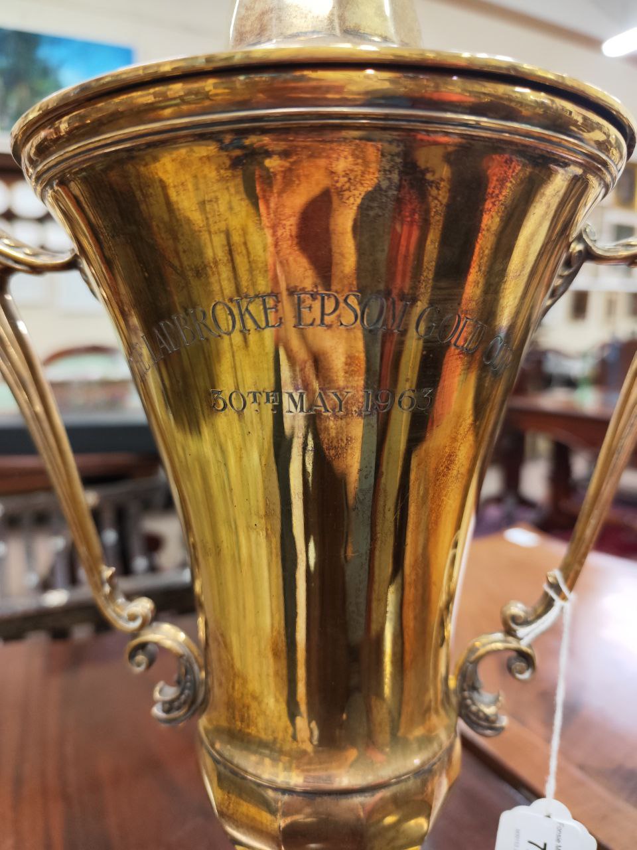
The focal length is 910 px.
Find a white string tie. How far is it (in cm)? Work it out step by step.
Location: (561, 682)
Endpoints: (549, 816), (561, 573)
Apparent size = sqrt((561 - 549)^2 + (816 - 573)^2) = 243 px
Physical size: about 8.0 cm
Depth = focal length * physical size / apparent size = 910 * 8.0 / 243 = 30.0 cm
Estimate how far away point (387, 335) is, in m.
0.250
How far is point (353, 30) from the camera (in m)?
0.297
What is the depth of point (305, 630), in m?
0.277
